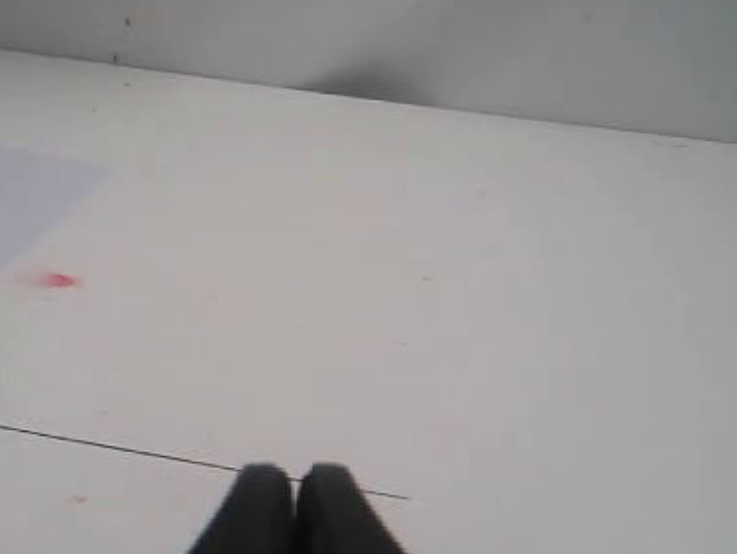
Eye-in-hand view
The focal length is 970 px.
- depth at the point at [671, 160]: 0.684m.
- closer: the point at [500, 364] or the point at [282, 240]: The point at [500, 364].
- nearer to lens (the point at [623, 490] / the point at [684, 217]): The point at [623, 490].
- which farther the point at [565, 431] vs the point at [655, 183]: The point at [655, 183].
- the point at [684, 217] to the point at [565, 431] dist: 0.237m.
